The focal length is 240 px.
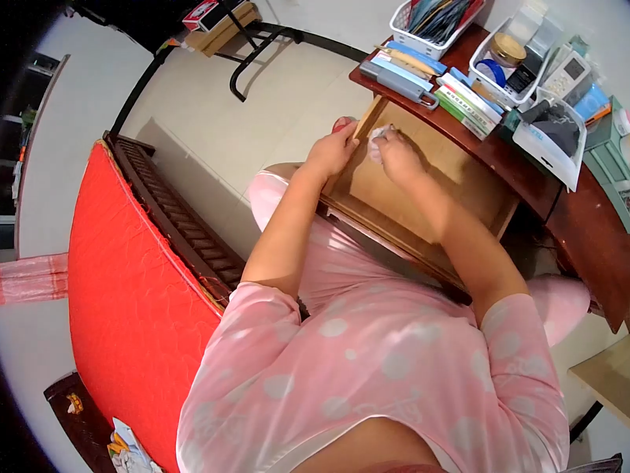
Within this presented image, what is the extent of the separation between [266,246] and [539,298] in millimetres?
565

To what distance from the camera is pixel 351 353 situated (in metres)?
0.228

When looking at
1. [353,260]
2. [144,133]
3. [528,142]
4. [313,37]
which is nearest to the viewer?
[528,142]

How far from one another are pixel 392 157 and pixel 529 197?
0.886ft

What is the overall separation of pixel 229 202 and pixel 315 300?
652 mm

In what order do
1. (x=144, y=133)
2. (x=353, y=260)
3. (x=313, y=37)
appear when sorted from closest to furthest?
(x=353, y=260), (x=313, y=37), (x=144, y=133)

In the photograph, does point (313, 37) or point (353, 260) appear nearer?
point (353, 260)

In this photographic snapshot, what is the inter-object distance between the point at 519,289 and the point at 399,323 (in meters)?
0.174

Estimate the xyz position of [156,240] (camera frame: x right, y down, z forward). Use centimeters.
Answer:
(-49.6, 0.8, 63.4)

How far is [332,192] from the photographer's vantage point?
51.1cm

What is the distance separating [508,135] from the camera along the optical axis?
0.306 m

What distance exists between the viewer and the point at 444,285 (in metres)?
0.405

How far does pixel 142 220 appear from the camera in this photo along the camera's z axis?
0.658m

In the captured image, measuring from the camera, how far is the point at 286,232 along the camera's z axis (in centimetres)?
36.9

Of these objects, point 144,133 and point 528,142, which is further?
point 144,133

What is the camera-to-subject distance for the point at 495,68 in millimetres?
256

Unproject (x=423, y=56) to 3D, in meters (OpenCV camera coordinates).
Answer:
(0.192, -0.354, 0.336)

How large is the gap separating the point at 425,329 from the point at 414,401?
9.2cm

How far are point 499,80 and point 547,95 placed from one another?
0.441 feet

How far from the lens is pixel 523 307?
0.204m

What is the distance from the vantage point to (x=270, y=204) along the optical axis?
18.49 inches

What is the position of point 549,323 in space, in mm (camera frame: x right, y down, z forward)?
(472, 179, 293)
